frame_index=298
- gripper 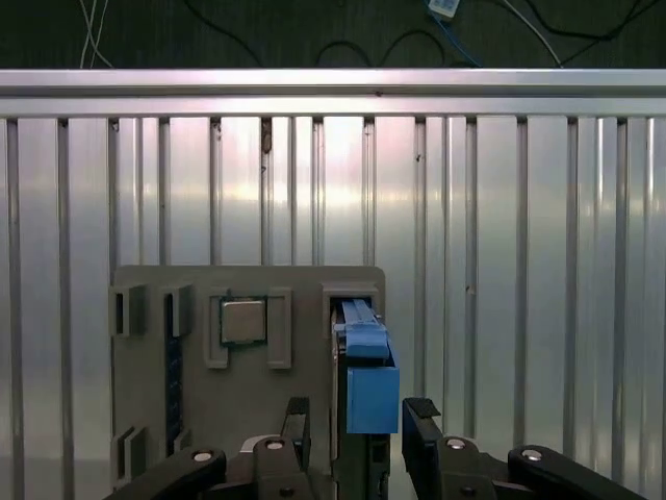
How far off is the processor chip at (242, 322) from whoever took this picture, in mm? 305 mm
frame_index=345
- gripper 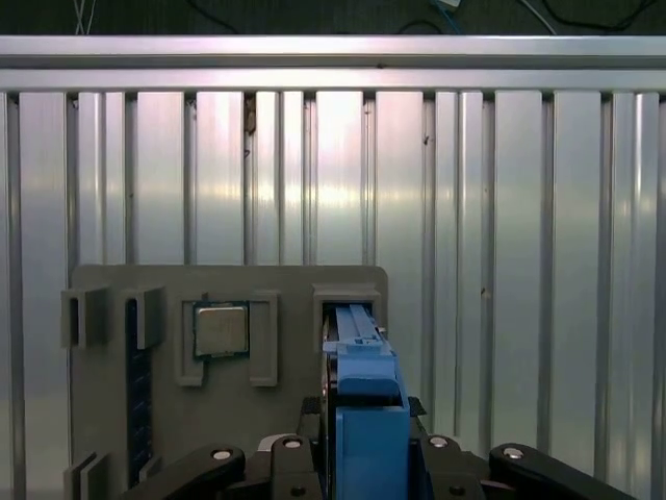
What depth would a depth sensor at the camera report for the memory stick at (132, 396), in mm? 250 mm
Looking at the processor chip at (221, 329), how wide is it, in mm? 33 mm
